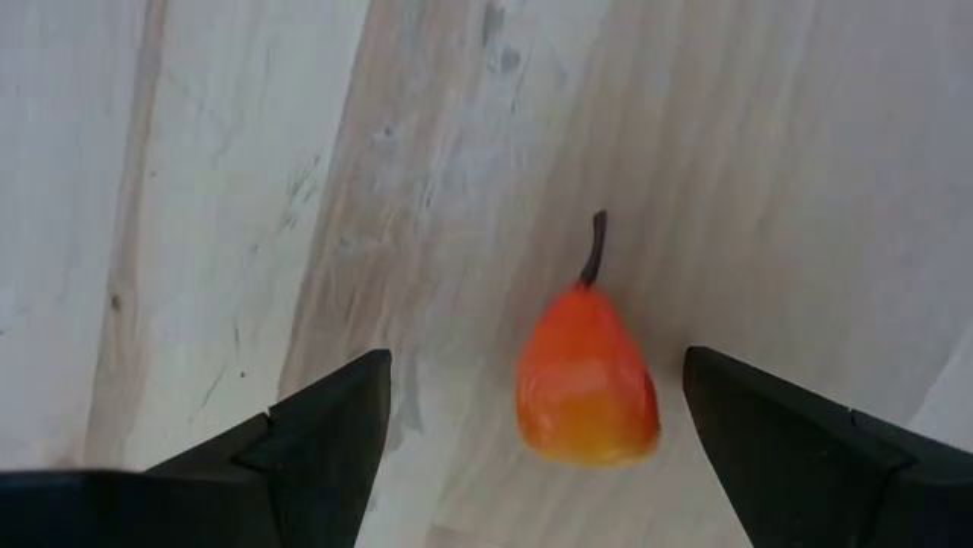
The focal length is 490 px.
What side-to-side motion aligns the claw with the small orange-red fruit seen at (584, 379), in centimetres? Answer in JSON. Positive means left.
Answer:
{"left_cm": -0.7}
